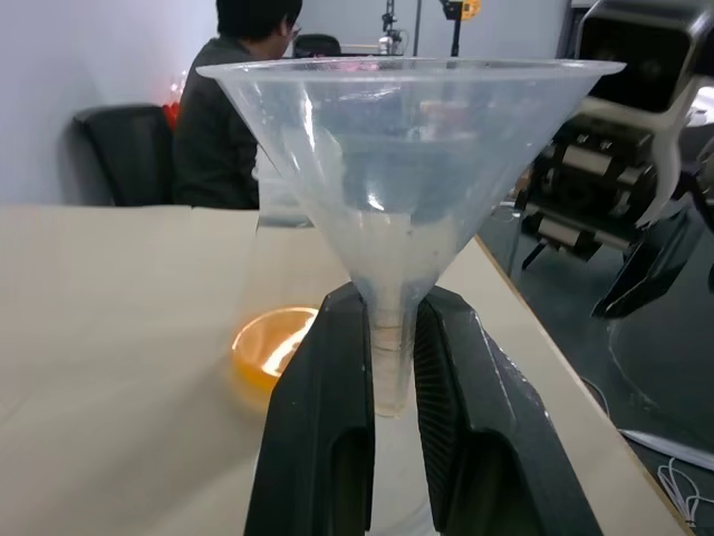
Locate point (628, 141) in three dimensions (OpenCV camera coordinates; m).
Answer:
(0.105, -0.050, 0.167)

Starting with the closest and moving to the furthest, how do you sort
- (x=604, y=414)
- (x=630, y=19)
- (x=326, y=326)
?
(x=326, y=326)
(x=630, y=19)
(x=604, y=414)

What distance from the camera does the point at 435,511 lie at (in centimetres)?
7.0

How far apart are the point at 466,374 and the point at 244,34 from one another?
0.972 meters

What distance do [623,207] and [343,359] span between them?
161 mm

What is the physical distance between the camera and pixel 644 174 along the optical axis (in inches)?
6.68

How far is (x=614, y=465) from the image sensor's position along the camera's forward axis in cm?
25.1

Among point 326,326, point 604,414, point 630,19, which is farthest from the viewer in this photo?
point 604,414

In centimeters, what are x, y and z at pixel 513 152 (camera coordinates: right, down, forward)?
(2.8, -2.1, 7.7)

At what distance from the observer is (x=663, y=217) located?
7.57 inches

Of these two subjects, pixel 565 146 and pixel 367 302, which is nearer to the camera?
pixel 367 302

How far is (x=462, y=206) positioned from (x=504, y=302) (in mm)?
357

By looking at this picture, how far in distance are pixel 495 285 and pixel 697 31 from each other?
12.38 inches

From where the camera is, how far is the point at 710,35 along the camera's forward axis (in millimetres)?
144

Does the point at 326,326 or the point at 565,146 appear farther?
the point at 565,146

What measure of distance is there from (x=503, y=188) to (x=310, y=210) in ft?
0.118

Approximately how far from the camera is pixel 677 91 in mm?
153

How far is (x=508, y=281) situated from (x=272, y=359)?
0.261 m

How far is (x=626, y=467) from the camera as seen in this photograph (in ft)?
0.822

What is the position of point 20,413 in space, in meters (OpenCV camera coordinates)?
(-0.200, 0.085, 0.261)

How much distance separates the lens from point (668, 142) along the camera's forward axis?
165 millimetres

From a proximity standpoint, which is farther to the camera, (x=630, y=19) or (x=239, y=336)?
(x=239, y=336)

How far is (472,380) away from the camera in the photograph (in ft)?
0.208
